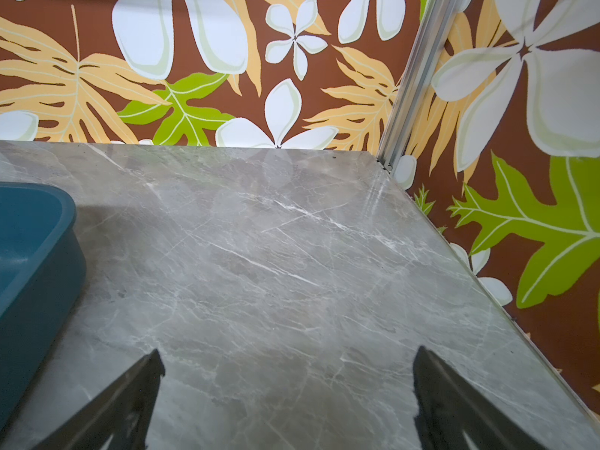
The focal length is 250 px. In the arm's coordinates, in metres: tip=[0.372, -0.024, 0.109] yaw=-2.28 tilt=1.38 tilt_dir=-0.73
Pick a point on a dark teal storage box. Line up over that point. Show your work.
Dark teal storage box: pixel (4, 264)
Spot straight below the gripper: (269, 448)
Offset right in the picture: about -0.235 m
Offset up in the picture: about 0.107 m
Picture right, in the arm's axes = (cos(yaw), sin(yaw)) = (cos(-2.28), sin(-2.28)) = (-0.651, -0.759)
Picture up, in the arm's axes = (-sin(yaw), cos(yaw)) = (0.759, -0.651)
Move = offset right * picture right + offset up * picture up = -0.235 * (-0.651, -0.759) + 0.107 * (0.759, -0.651) = (0.234, 0.109) m
Goal = tip + move = (0.372, -0.024) + (0.234, 0.109) = (0.606, 0.085) m
Length of the move = sqrt(0.234^2 + 0.109^2) = 0.258 m
Lined up already (within 0.02 m)? 0.258 >= 0.02, so no
